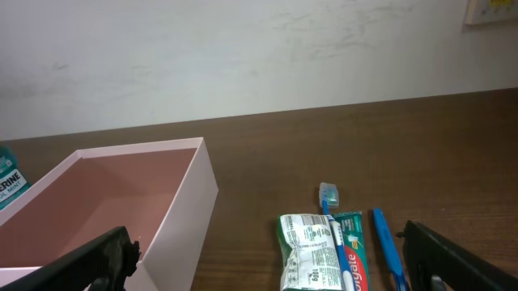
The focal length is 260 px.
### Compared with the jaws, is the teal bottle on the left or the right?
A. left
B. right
A

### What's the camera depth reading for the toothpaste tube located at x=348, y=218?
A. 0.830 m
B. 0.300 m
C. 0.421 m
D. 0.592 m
B

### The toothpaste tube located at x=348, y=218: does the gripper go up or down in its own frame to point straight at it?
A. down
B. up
A

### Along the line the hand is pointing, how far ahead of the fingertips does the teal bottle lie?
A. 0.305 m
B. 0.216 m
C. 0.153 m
B

